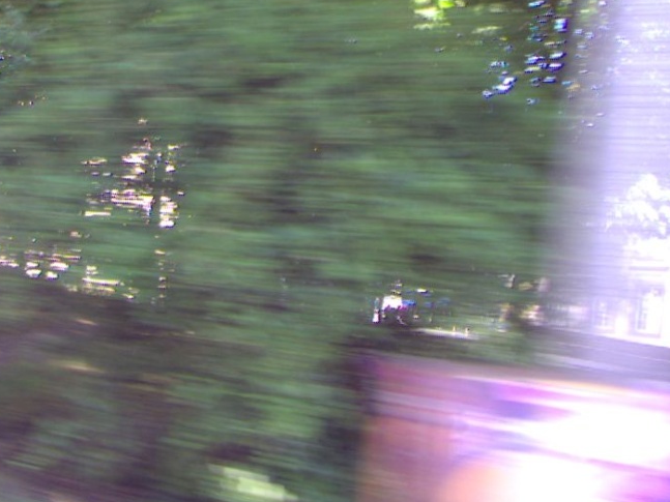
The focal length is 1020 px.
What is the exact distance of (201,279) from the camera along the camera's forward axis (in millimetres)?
4030

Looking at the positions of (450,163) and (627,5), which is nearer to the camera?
(627,5)

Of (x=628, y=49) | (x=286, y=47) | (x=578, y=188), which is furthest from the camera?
(x=578, y=188)

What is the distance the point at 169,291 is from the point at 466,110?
6.38 ft

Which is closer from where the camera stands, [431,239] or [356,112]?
[431,239]

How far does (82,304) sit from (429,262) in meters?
1.52

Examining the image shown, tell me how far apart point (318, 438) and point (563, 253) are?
149 cm

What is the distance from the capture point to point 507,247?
14.3 feet

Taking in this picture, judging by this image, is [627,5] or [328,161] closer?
[627,5]

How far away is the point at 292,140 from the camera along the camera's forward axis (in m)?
4.51

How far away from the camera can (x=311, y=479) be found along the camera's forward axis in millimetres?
4763

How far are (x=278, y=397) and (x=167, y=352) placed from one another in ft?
3.21

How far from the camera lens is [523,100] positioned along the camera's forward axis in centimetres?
512

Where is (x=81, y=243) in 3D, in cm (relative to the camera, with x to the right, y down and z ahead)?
(-111, -4, 436)

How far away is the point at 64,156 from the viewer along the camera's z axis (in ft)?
16.6

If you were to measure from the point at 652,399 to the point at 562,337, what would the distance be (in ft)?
12.7

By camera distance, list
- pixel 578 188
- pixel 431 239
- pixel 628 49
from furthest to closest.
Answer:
pixel 578 188
pixel 431 239
pixel 628 49

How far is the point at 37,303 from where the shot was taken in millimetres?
4500

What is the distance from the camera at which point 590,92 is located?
529 centimetres

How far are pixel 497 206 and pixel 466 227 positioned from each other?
3.67 ft

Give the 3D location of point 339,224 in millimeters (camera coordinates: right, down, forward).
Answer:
(3, -105, 4348)

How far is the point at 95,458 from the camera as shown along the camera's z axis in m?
5.84

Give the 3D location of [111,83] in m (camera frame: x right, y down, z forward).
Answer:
(-1.14, -0.83, 5.15)
